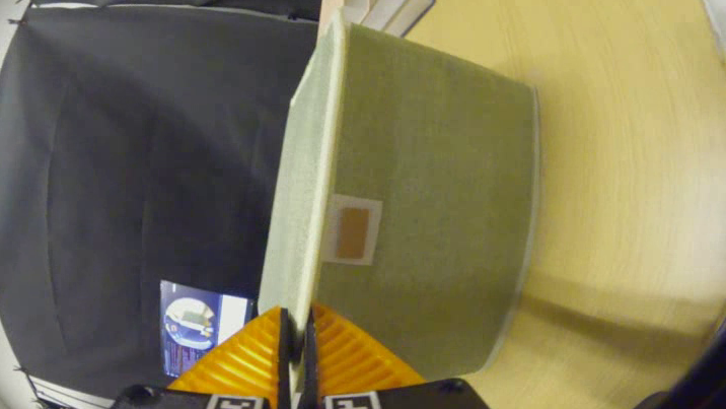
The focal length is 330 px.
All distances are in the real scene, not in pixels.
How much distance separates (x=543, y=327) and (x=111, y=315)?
128.7cm

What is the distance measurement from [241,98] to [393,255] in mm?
908

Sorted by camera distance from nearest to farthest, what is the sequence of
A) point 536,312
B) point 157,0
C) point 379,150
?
point 379,150
point 536,312
point 157,0

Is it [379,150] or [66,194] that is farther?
[66,194]

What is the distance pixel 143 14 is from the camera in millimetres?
714

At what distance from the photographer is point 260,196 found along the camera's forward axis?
99.7cm

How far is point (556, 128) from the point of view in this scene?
0.208 m

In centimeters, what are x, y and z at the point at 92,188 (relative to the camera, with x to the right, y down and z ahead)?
(-87.7, -3.3, 80.5)

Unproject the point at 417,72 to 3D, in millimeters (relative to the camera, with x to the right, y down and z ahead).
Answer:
(32, -79, 161)

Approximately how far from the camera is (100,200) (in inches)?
32.33

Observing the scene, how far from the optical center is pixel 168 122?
2.793ft

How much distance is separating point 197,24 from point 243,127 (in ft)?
1.407

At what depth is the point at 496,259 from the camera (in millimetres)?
200

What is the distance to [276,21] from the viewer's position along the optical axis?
2.757 feet

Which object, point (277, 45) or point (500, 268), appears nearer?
point (500, 268)

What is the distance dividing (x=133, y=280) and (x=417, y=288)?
3.632 ft

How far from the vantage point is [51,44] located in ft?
2.047

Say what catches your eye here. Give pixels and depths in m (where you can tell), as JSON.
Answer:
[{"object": "black cloth booth wall", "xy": [126, 171], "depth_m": 0.841}, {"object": "wooden table", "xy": [612, 130]}, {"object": "small printed card", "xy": [202, 323], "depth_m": 0.857}, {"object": "grey-green storage box", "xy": [440, 201], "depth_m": 0.175}]
